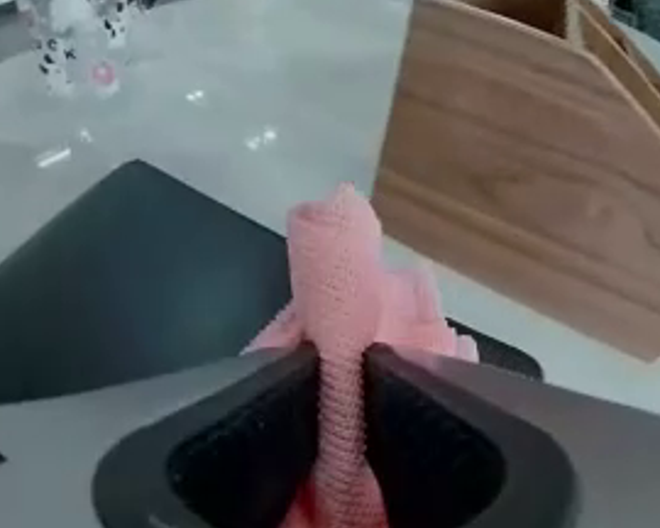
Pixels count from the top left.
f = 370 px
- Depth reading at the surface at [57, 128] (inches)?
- 8.3 in.
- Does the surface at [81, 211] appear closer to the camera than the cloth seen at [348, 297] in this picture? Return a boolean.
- False
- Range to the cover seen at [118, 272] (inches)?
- 5.6 in.
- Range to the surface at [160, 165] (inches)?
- 7.9 in.
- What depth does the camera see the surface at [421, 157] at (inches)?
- 5.5 in.
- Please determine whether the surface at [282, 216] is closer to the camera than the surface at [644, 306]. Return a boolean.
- False
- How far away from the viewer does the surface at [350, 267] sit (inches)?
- 4.2 in.
